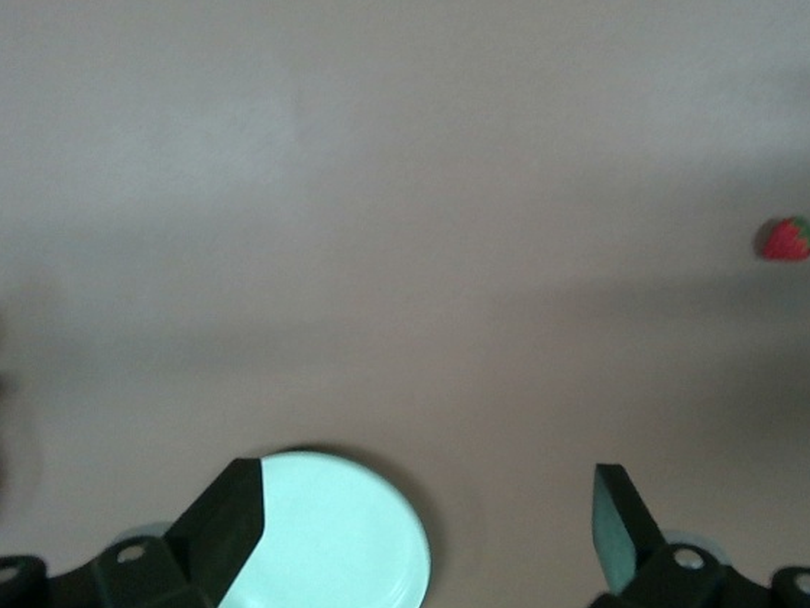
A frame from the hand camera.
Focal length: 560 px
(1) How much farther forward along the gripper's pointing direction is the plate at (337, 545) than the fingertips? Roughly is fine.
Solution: Around 0.30 meters to go.
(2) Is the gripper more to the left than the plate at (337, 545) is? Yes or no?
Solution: No
